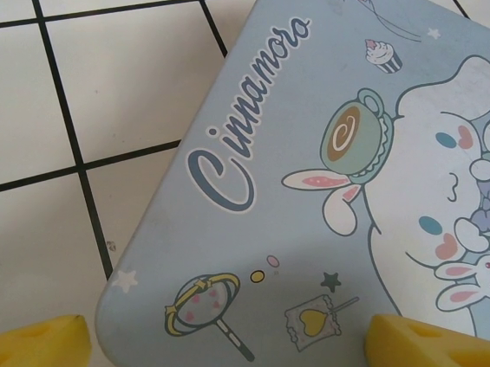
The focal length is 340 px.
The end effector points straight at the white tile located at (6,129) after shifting 4.5 in left and 1.2 in up.
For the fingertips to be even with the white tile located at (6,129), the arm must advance 4.1 in.
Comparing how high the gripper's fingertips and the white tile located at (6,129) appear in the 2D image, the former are lower.
